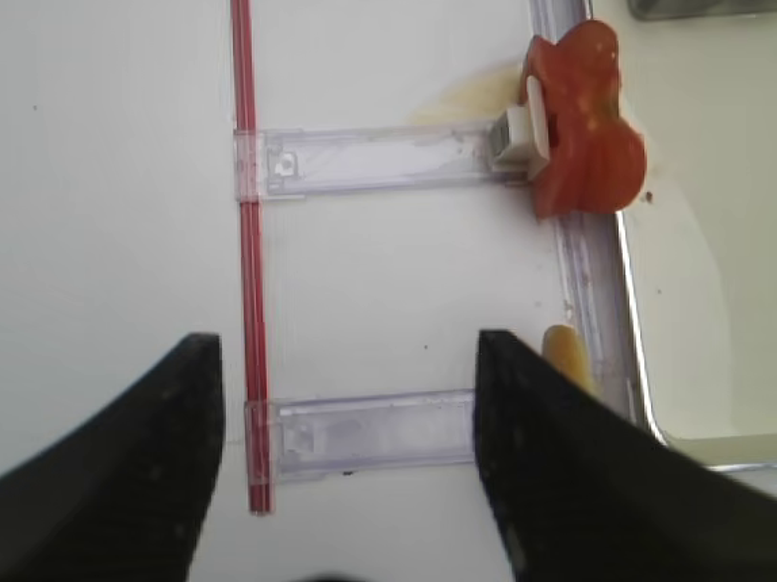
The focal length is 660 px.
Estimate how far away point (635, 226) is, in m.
0.35
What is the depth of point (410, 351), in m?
0.34
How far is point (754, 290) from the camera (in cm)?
34.0
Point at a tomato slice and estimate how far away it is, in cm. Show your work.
Pixel: (594, 172)
Endpoints: (571, 31), (593, 211)
Span in the image = √((593 − 571)² + (211 − 31)²) = 181 px
Real span ≈ 8.7 cm
Depth = focal length × real span ÷ span in the image = 660 × 8.7 ÷ 181 = 31.7 cm
